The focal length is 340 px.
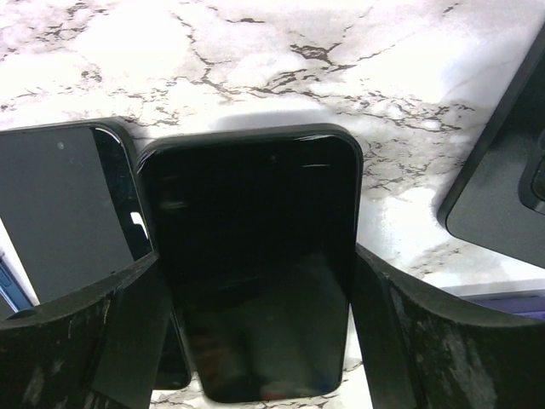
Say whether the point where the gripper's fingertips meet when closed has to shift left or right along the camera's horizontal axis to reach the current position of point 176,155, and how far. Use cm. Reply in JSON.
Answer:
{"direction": "left", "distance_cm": 2.8}

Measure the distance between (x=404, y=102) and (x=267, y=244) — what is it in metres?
0.076

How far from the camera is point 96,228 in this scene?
15.2 centimetres

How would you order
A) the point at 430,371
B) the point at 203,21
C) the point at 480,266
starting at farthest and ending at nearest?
the point at 480,266
the point at 203,21
the point at 430,371

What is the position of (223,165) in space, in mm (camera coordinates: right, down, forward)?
(-18, -14, 119)

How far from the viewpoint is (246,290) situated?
0.464ft

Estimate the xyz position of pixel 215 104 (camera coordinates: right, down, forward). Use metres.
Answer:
(-0.024, -0.041, 0.134)

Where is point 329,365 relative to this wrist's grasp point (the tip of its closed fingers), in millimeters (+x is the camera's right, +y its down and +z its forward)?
(33, 58, 15)

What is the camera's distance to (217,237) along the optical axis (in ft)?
0.426

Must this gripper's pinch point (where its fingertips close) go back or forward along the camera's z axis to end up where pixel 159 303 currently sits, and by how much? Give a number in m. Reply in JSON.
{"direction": "back", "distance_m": 0.023}

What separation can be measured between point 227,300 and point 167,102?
0.283 feet

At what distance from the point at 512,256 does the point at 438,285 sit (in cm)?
3.2

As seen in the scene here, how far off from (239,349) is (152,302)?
5.8 centimetres

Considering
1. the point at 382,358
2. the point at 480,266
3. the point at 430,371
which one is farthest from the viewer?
the point at 480,266

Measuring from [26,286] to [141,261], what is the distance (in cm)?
10.2

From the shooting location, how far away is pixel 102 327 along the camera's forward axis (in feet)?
0.282

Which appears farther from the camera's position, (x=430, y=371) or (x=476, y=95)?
(x=476, y=95)

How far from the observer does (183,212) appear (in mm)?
125

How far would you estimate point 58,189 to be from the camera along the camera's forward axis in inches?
5.73

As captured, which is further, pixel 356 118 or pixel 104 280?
pixel 356 118

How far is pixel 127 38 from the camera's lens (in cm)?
12.8

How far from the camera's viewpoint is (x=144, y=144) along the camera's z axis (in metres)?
0.142

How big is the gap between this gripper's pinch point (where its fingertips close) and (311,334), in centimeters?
4.6

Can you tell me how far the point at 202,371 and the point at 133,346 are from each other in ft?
0.243

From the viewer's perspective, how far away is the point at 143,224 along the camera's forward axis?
0.488 feet

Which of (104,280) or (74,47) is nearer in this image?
(104,280)

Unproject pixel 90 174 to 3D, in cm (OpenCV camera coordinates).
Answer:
(-7.8, -1.4, 14.1)
